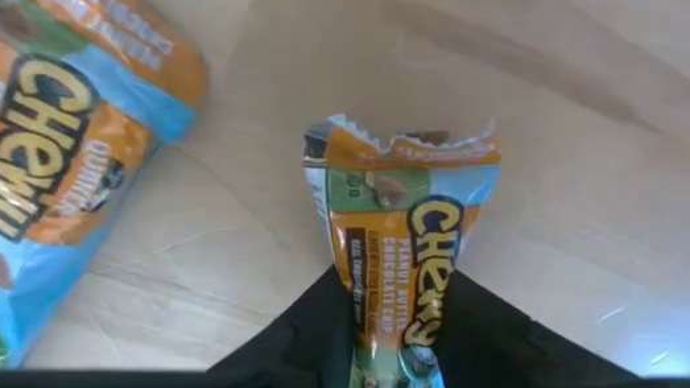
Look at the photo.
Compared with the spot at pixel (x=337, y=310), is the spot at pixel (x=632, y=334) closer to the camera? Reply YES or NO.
NO
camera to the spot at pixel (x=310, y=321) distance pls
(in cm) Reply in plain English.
Somewhere near 7 centimeters.
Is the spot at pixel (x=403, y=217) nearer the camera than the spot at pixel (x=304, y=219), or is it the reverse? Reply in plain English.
Going with the spot at pixel (x=403, y=217).
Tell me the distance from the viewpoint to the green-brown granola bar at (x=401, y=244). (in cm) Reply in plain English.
Estimated at 8 centimeters.
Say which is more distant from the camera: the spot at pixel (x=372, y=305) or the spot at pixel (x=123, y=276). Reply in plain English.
It's the spot at pixel (x=123, y=276).
